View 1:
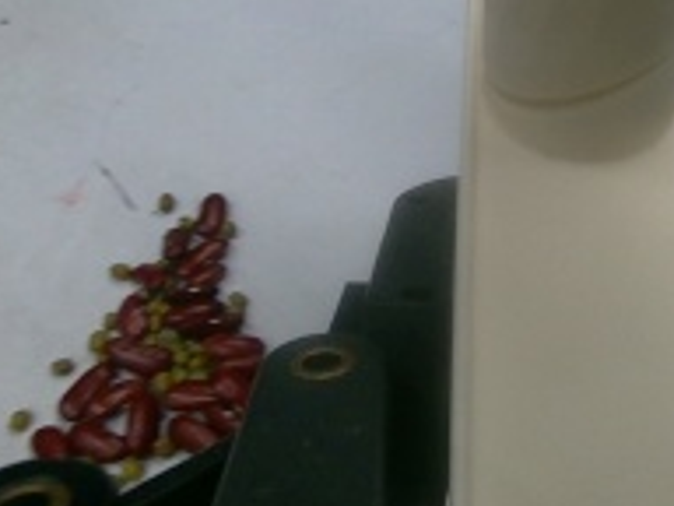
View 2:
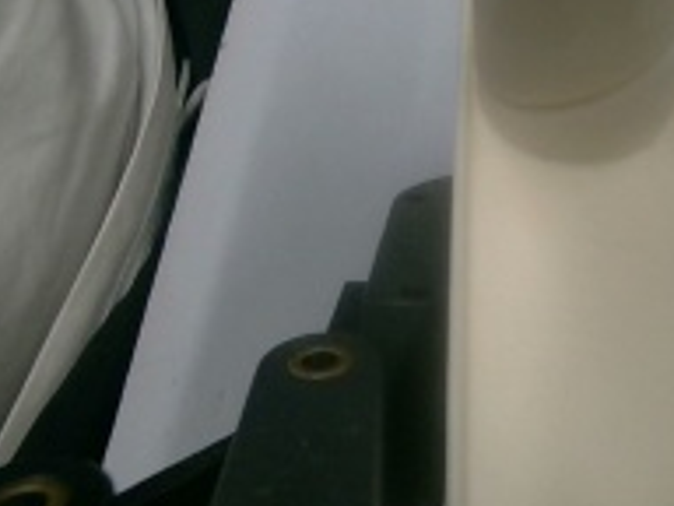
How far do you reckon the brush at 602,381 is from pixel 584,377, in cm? About 0.2 centimetres.
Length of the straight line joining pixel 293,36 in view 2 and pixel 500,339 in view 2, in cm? About 15.7 centimetres.
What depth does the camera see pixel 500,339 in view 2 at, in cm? About 7.7 centimetres.
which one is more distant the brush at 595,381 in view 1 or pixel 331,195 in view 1 Pixel 331,195 in view 1.
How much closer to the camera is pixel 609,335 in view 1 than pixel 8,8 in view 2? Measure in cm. 15.1 centimetres.
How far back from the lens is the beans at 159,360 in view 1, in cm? About 20.2 centimetres.
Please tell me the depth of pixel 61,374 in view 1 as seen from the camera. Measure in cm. About 20.5 centimetres.
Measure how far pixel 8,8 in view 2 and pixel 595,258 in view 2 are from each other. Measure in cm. About 19.7 centimetres.
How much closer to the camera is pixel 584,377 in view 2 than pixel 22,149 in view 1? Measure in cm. 18.3 centimetres.
